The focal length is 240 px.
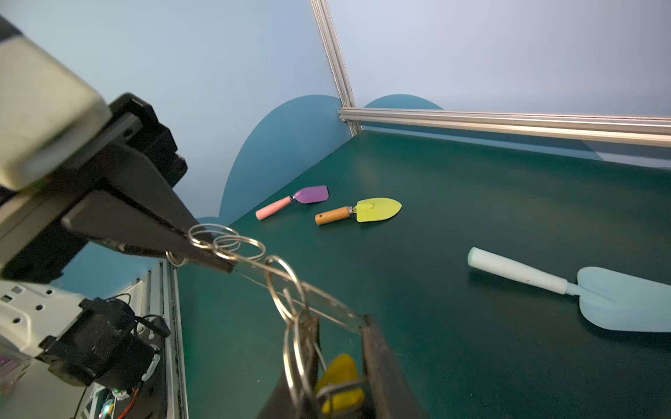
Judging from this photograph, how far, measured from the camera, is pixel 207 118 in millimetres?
631

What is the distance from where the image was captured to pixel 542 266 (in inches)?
12.17

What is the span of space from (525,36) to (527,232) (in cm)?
32.5

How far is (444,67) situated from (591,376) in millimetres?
547

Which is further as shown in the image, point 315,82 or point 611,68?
point 315,82

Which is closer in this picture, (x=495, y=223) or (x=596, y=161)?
(x=495, y=223)

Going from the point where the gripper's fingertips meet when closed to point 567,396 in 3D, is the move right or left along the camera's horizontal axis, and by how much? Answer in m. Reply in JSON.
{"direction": "right", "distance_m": 0.213}

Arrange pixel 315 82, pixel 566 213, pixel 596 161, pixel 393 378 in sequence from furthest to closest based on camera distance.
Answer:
pixel 315 82
pixel 596 161
pixel 566 213
pixel 393 378

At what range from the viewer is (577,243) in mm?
317

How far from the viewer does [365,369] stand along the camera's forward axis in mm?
69

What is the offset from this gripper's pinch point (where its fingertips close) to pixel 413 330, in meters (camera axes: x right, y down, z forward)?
(0.100, 0.119, 0.210)

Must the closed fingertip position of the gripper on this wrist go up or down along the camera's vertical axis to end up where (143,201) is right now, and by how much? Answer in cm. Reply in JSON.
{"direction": "up", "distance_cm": 4.5}

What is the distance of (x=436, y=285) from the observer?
1.113ft

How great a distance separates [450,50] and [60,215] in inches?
25.09

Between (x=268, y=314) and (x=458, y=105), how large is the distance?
59.4 centimetres

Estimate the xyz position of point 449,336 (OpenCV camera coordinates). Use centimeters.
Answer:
(13.7, 16.5, 28.6)

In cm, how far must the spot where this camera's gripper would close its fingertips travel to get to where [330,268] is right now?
34.6

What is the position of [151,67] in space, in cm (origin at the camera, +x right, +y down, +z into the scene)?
(-43.1, -26.7, 54.2)

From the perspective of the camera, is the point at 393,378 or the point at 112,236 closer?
the point at 393,378

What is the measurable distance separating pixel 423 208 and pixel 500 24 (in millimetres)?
349

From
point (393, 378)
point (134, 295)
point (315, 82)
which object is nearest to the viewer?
point (393, 378)

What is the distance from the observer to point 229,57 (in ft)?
2.058

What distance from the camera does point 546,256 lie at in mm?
318

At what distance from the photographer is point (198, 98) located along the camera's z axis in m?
0.610

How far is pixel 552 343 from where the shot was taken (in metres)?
0.249

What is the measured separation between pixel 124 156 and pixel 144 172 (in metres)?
0.011

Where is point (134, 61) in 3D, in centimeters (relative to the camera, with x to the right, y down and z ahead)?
(-45.4, -26.9, 52.4)
